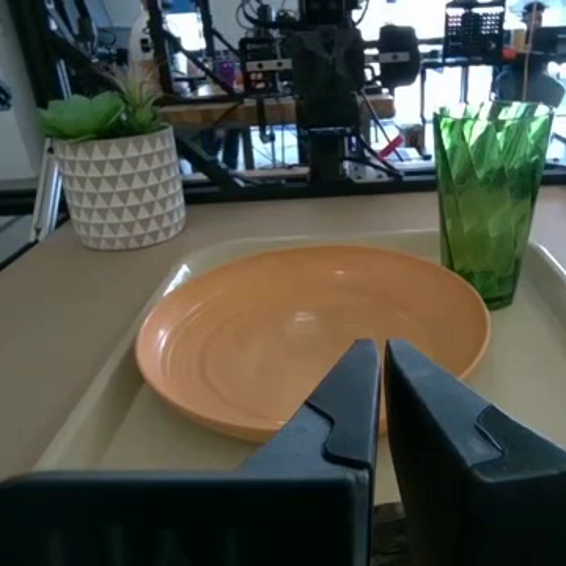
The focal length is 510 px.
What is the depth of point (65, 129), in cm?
54.9
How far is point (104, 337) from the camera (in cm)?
42.6
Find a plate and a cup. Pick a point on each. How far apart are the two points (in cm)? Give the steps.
Plate: at (252, 329), depth ~ 41.3 cm
Cup: at (492, 134), depth ~ 37.5 cm
Difference across the image ~ 23.6 cm
Depth difference = 41.3 - 37.5 = 3.8 cm
Total distance = sqrt(difference across the image**2 + depth difference**2) = sqrt(23.6**2 + 3.8**2) = 23.9 cm
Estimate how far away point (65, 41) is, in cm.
65.1
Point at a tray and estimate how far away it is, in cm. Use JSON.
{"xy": [558, 371], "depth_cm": 35.1}
